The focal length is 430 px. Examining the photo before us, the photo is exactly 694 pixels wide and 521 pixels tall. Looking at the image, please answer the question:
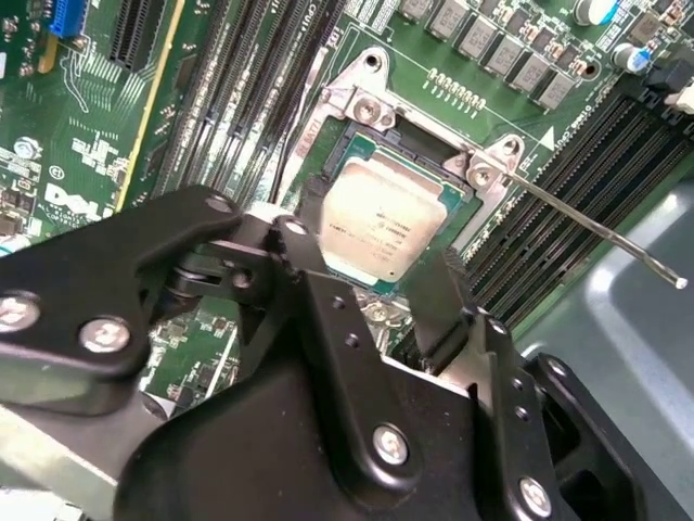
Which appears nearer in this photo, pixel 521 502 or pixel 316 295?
pixel 521 502

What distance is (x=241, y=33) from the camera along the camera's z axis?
13.0 cm

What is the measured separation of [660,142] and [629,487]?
0.380 ft

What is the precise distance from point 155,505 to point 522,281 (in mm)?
161

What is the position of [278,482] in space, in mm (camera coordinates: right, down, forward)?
(-9, 30, 57)

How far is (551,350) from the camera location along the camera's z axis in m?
0.179

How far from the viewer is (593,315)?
0.554 feet

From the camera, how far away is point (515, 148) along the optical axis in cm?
14.9

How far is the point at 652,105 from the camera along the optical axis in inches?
5.07

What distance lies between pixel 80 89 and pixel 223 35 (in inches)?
2.08

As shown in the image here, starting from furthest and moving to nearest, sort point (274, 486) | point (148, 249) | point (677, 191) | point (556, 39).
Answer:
point (677, 191) → point (556, 39) → point (148, 249) → point (274, 486)

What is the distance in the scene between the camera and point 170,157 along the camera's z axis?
0.488ft

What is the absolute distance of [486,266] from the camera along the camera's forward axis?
174 millimetres

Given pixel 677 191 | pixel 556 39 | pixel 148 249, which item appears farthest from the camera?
pixel 677 191

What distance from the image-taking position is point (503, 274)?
0.576 feet

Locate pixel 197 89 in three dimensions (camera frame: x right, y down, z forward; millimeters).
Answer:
(-48, -54, 137)

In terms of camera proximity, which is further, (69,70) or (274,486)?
(69,70)

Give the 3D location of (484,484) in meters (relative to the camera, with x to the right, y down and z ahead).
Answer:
(0.023, 0.038, 0.071)

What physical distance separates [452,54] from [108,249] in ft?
0.373

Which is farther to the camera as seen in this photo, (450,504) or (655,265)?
(655,265)

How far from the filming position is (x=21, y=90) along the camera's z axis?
5.52 inches

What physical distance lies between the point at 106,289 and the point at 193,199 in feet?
0.127

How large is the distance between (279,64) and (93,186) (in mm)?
84
